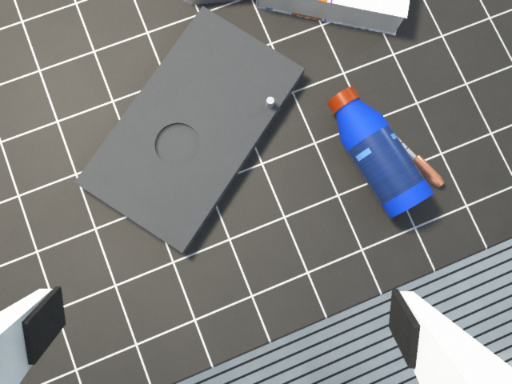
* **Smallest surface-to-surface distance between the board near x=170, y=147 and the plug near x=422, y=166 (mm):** 112
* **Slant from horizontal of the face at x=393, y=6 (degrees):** 0
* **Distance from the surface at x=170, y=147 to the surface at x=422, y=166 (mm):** 249
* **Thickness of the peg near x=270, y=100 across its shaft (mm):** 7
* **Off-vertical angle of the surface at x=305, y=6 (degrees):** 0
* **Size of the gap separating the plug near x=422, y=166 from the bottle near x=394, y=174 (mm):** 9
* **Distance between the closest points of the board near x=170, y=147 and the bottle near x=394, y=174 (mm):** 38
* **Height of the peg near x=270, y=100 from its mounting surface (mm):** 11
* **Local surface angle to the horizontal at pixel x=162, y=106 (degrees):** 0
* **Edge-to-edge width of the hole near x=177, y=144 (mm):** 43
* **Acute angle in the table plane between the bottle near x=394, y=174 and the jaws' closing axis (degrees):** 59
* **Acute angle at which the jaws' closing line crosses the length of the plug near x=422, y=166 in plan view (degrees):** 47
